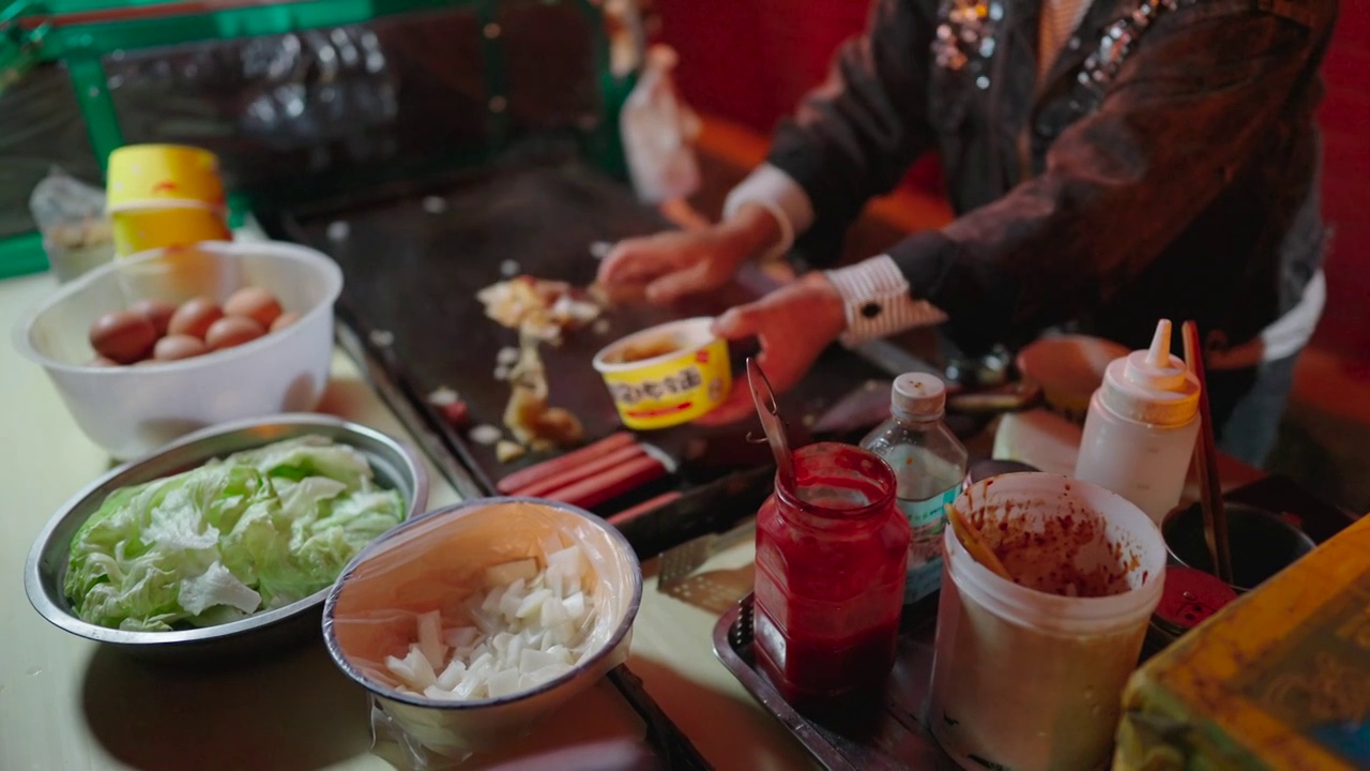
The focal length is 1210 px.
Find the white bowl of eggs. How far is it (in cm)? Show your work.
Location: (186, 341)
Opposite edges: (19, 351), (332, 311)
Apparent size = sqrt((332 - 19)^2 + (351 - 311)^2) = 316 px
True size ≈ 26.0 cm
Distance from the camera = focal length * true size / apparent size = 1210 * 26.0 / 316 = 99.6 cm
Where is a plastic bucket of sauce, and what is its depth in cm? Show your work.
Location: (1041, 624)
Opposite edges: (1003, 767), (1080, 482)
Apparent size = sqrt((1080 - 1003)^2 + (767 - 482)^2) = 295 px
True size ≈ 15.6 cm
Distance from the camera = focal length * true size / apparent size = 1210 * 15.6 / 295 = 64.0 cm
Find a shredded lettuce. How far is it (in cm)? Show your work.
Location: (228, 535)
Opposite edges: (66, 587), (395, 492)
Apparent size = sqrt((395 - 66)^2 + (587 - 492)^2) = 342 px
True size ≈ 22.5 cm
Distance from the camera = focal length * true size / apparent size = 1210 * 22.5 / 342 = 79.6 cm
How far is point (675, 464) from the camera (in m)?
0.951
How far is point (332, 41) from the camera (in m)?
1.424
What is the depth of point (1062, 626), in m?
0.597
